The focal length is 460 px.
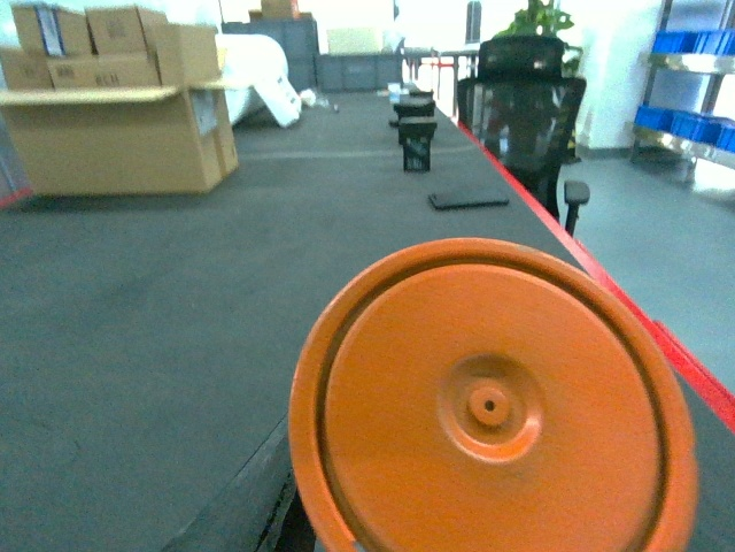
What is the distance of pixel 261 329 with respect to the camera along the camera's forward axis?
0.627m

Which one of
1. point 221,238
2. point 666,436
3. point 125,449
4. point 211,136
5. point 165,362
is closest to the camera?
point 666,436

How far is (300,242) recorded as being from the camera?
88.0 cm

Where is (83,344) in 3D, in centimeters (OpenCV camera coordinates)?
(-38.6, 7.7, 61.0)

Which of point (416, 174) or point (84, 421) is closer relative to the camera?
point (84, 421)

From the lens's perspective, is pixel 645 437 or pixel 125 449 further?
pixel 125 449

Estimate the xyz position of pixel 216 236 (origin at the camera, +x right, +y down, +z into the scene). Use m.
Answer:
(-0.314, -0.100, 0.917)

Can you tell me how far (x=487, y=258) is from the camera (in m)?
0.066

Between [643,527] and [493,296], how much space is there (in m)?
0.038

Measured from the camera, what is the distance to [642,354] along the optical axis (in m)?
0.065

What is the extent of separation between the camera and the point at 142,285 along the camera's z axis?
74.6 cm

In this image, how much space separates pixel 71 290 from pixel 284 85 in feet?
4.915

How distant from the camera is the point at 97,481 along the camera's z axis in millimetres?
421

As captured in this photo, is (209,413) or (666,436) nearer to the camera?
(666,436)

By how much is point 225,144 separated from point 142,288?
0.662 m

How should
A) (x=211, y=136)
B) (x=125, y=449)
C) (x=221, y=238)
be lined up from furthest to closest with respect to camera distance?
1. (x=211, y=136)
2. (x=221, y=238)
3. (x=125, y=449)

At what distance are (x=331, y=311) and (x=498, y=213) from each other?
0.969m

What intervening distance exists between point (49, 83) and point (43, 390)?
2.932 ft

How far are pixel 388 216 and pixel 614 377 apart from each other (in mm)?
931

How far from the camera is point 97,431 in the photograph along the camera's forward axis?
473 millimetres

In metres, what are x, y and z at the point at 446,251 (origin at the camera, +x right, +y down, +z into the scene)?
(0.010, -0.005, 0.067)

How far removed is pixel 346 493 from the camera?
67 millimetres

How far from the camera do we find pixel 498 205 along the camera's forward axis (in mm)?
1024
